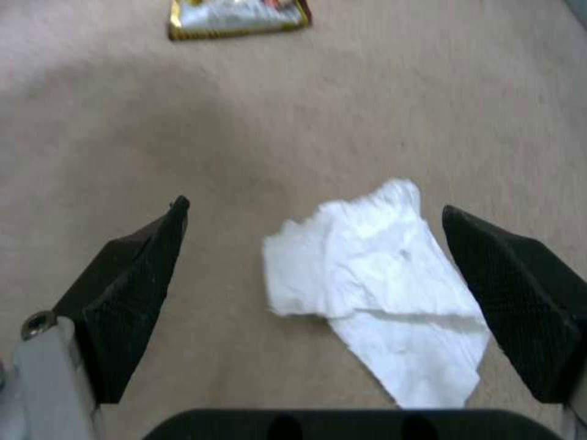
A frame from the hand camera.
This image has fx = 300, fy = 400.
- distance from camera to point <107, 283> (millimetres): 79
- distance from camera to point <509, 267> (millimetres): 86
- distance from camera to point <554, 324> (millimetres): 72
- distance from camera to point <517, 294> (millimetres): 83
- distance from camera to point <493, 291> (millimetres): 93
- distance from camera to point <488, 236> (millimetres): 95
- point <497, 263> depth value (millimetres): 91
